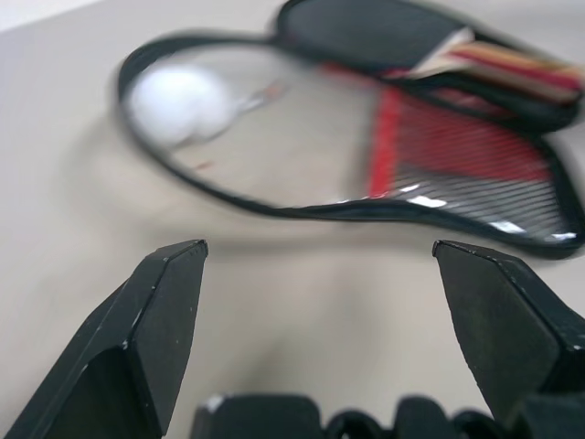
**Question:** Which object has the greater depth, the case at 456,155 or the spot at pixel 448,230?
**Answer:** The case at 456,155 is further.

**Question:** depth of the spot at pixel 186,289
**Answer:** Roughly 0.084 metres from the viewpoint.

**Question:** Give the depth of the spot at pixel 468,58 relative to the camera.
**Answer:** Approximately 0.242 metres.

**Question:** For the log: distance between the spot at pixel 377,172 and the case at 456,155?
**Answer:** About 0.055 metres apart.

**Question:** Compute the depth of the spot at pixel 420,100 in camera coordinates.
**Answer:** I'd say 0.237 metres.

